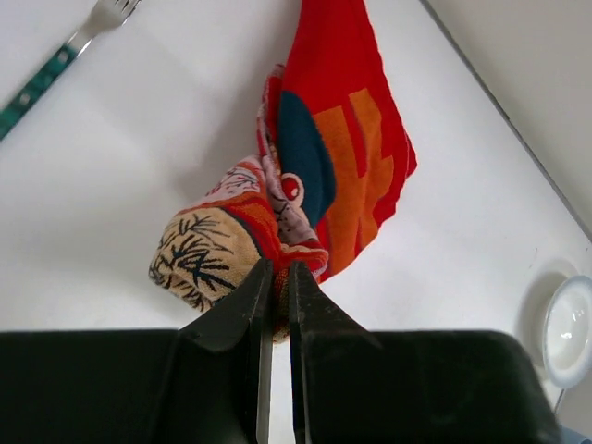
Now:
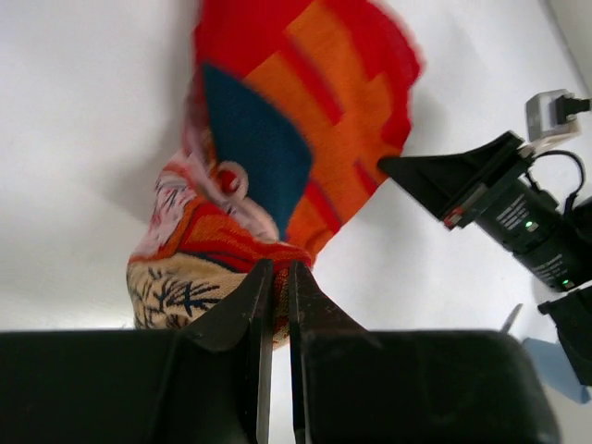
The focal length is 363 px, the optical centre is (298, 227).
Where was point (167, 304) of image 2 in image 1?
moved
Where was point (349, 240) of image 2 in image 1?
hidden
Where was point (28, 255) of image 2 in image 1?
[41, 322]
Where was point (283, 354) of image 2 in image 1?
on the gripper
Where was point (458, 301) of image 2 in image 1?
hidden
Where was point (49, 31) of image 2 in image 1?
[79, 151]
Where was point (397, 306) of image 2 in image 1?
hidden
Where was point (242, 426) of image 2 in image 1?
on the gripper
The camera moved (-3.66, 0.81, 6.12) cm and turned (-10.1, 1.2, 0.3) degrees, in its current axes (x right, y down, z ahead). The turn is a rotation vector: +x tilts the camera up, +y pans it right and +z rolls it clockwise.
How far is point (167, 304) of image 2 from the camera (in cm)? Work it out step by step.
Match in image 1: it moved, so can't triangulate
Depth ≈ 14.9 cm
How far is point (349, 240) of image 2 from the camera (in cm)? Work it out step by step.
Match in image 1: hidden, so can't triangulate
Depth ≈ 38.7 cm
